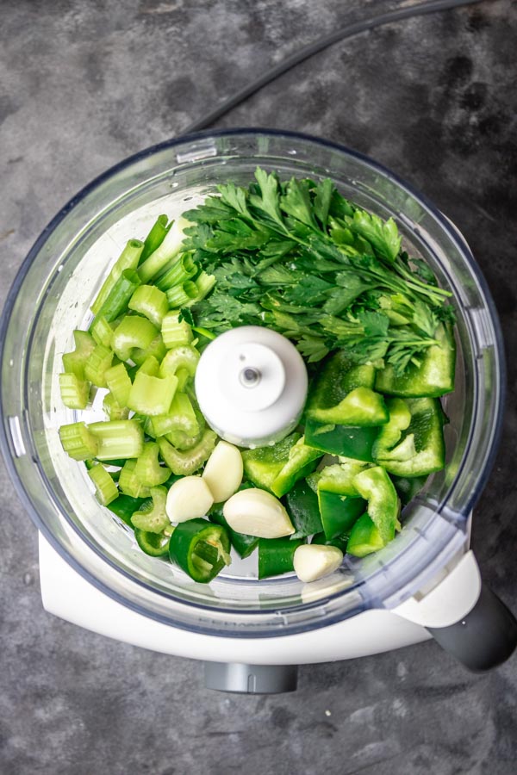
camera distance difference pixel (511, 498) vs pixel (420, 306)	12.7 cm
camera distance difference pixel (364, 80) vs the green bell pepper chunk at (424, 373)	12.7 cm
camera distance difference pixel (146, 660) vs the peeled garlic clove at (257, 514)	10.7 cm
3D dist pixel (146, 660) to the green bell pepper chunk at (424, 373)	22.4 cm
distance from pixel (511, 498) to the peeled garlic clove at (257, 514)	16.0 cm
